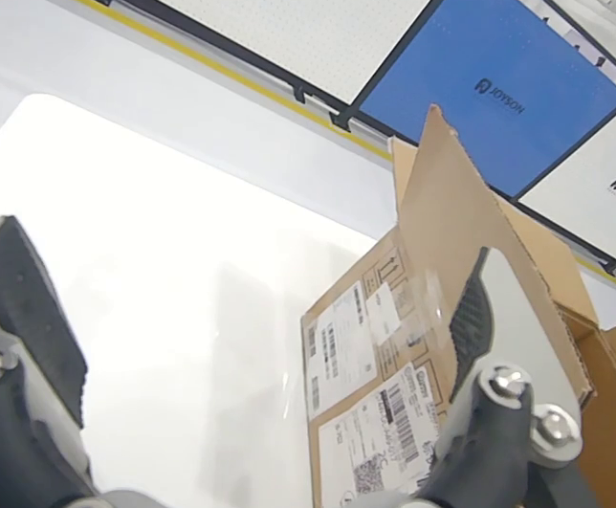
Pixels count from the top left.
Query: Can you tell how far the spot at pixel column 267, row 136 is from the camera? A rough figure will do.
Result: Somewhere near 7 ft.
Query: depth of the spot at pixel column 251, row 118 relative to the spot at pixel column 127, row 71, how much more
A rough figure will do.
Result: by 1 ft
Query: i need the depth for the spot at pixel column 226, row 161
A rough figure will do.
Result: Roughly 6 ft from the viewpoint.
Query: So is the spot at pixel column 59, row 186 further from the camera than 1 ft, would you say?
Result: Yes
